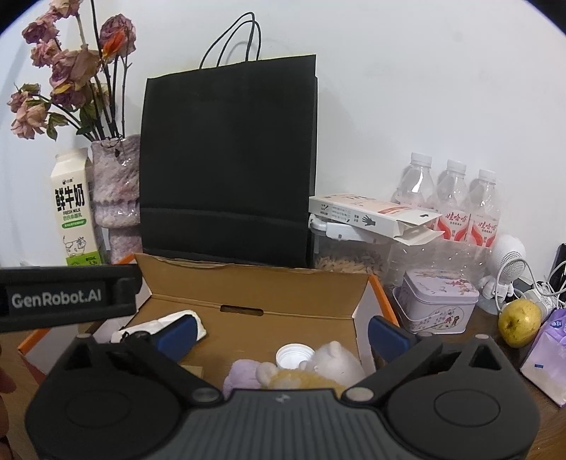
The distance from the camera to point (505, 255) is 12 inches.
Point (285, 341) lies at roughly 12 inches from the camera.
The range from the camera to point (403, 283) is 14 inches.
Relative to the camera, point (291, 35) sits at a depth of 12 inches.
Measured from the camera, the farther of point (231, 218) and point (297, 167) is point (231, 218).
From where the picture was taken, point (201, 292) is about 14 inches away.
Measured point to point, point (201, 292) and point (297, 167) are 8 inches apart.
